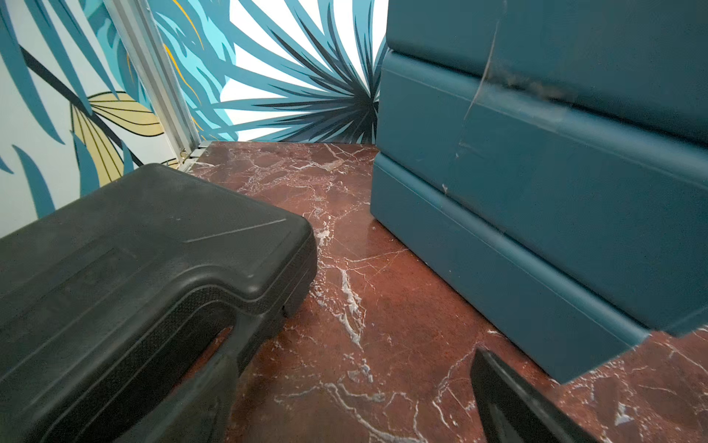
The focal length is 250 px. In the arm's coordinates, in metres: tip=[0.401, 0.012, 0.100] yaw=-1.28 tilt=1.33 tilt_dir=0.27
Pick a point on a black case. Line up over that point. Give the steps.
Black case: pixel (166, 259)
Spot straight below the gripper: (346, 424)
Error right in the picture ~ -0.117 m
Error up in the picture ~ 0.065 m
Picture right, in the arm's axes = (cos(yaw), sin(yaw)) = (cos(-1.28), sin(-1.28)) = (0.287, -0.958)
Picture up, in the arm's axes = (-sin(yaw), cos(yaw)) = (0.958, 0.287)
Move = error right * picture right + error up * picture up = -0.117 * (0.287, -0.958) + 0.065 * (0.958, 0.287) = (0.029, 0.131) m
Goal = tip + move = (0.401, 0.012) + (0.029, 0.131) = (0.430, 0.143) m
Distance to move = sqrt(0.029**2 + 0.131**2) = 0.134 m
Lined up before moving (within 0.02 m)? 0.134 >= 0.02, so no
